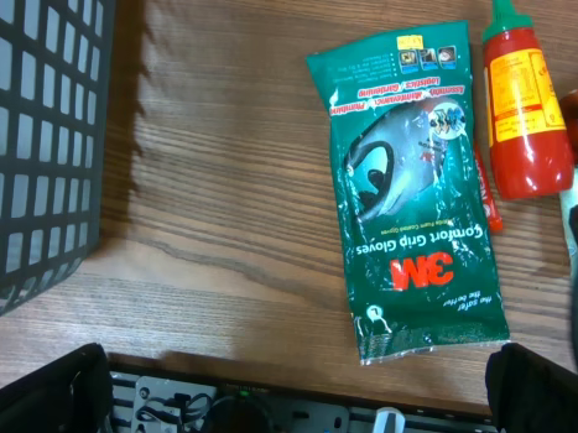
- Estimate the camera's range to the bottle @ (529, 137). Report lengths in centimeters. Roughly is fine.
- 32 centimeters
- If you want to line up with the green lid @ (506, 20), is it a left or a right move?
- Right
- Robot self-check: advance 10 centimeters in gripper direction; still short of the green lid @ (506, 20)?
- Yes
